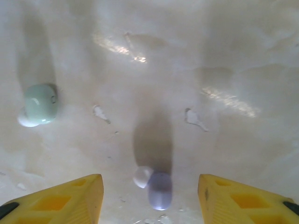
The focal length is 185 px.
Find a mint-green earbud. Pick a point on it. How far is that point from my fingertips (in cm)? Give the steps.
Where the fingertips would meet: at (150, 183), depth ≈ 9.3 cm
Mint-green earbud: at (41, 103), depth ≈ 9.3 cm
Forward = object depth - fingertip depth = 9.3 - 9.3 = 0.0 cm
Right of the fingertips ≈ -5.6 cm
Down from the fingertips ≈ -4.1 cm
Distance = √(forward² + right² + down²) = √(0.0² + (-5.6)² + (-4.1)²) = 6.9 cm
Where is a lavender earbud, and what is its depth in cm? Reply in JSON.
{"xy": [160, 190], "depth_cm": 10.3}
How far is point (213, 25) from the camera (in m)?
0.087
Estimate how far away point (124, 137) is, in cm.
10.7
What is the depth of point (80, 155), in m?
0.113
